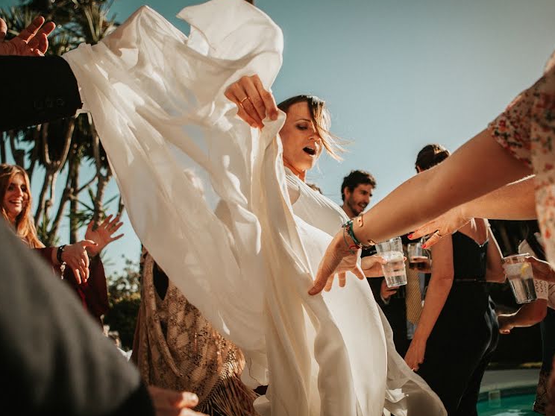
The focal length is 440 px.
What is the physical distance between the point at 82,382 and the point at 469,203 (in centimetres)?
181

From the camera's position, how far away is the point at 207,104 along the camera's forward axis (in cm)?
194

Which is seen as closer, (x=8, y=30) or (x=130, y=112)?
(x=130, y=112)

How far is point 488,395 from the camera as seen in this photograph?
8160 millimetres

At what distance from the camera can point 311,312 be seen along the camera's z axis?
1.73 metres

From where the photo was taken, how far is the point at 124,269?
19.8 m

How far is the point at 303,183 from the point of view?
2.49 metres

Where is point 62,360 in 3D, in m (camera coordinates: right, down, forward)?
(-0.27, 0.19, 0.55)

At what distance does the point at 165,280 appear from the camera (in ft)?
8.88

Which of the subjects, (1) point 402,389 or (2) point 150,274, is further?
(2) point 150,274

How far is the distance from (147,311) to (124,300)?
12359 millimetres

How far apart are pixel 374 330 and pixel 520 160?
42.4 inches

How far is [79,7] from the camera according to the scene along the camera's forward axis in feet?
54.5

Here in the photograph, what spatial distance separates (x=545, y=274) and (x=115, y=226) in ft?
9.97

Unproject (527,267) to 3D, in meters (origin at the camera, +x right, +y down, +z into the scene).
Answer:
(1.59, 0.38, 2.82)

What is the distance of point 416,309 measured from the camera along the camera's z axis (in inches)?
165

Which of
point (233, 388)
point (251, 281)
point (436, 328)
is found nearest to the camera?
point (251, 281)

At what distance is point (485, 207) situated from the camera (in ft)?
6.19

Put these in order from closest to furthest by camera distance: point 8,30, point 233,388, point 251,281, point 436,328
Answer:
1. point 251,281
2. point 233,388
3. point 436,328
4. point 8,30

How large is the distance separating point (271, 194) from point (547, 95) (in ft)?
3.60

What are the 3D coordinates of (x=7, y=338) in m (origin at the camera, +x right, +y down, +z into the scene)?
(-0.31, 0.15, 0.51)

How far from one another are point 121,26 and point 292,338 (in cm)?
165

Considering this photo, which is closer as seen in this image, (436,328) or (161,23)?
(161,23)
